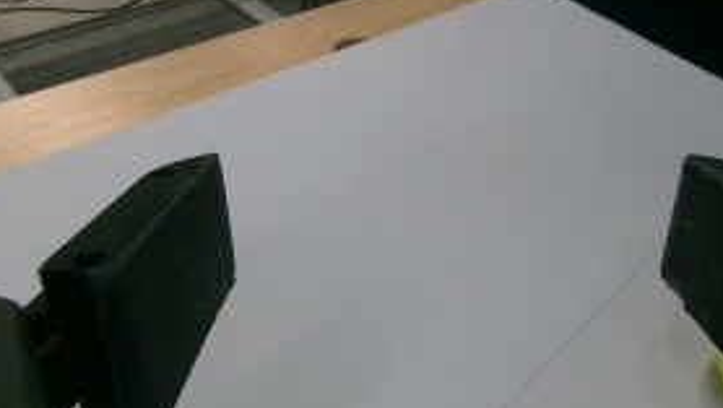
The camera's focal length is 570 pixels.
Is pixel x=63, y=362 less than 13cm from the camera? (Y/N)
Y
Estimate depth: pixel x=383, y=152. No need to be exact.
40cm
i need the depth for pixel x=152, y=281
No need to be exact.
8cm
